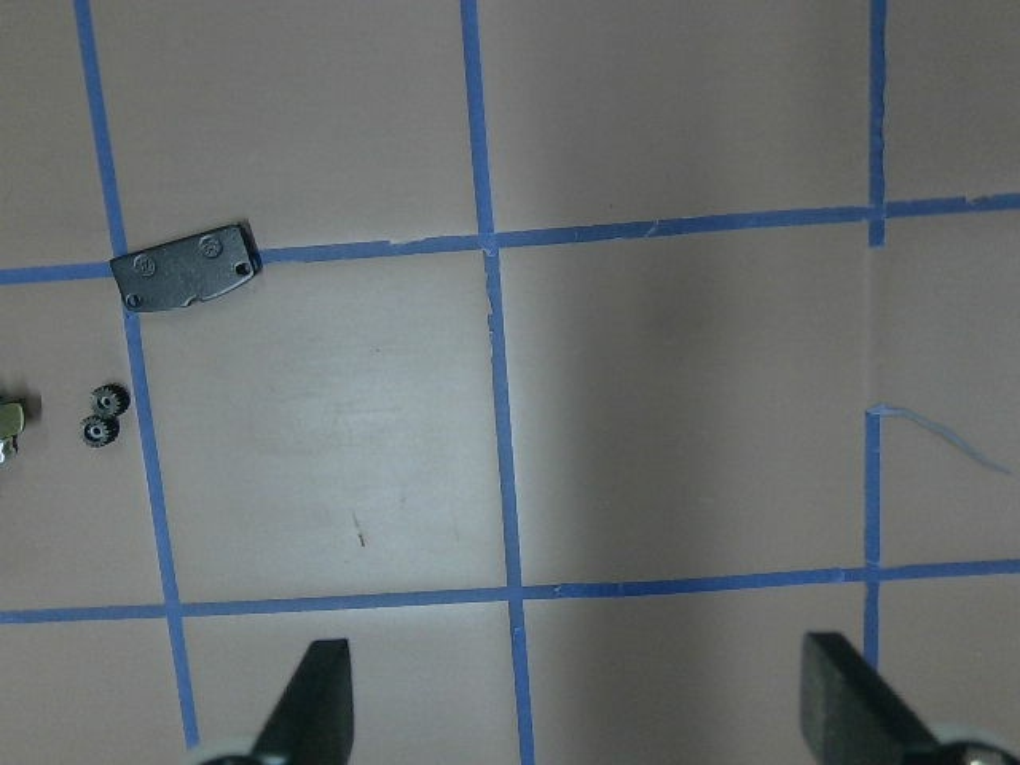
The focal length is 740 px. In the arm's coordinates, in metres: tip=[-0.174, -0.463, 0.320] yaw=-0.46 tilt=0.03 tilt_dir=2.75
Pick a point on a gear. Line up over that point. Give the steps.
Gear: at (101, 431)
Where the gripper would land: (552, 414)
Offset right in the image ≈ -0.300 m
Offset up in the image ≈ -0.005 m
Image right, in the arm's axes = (cos(yaw), sin(yaw)) = (cos(-0.46), sin(-0.46)) = (0.896, -0.444)
Image up, in the arm's axes = (-sin(yaw), cos(yaw)) = (0.444, 0.896)
Move = offset right × image right + offset up × image up = -0.300 × (0.896, -0.444) + (-0.005) × (0.444, 0.896) = (-0.271, 0.129) m
Goal = tip + move = (-0.174, -0.463) + (-0.271, 0.129) = (-0.445, -0.334) m
Length of the move = √((-0.271)² + 0.129²) = 0.300 m
Lined up already (within 0.02 m)? 0.300 ≥ 0.02, so no
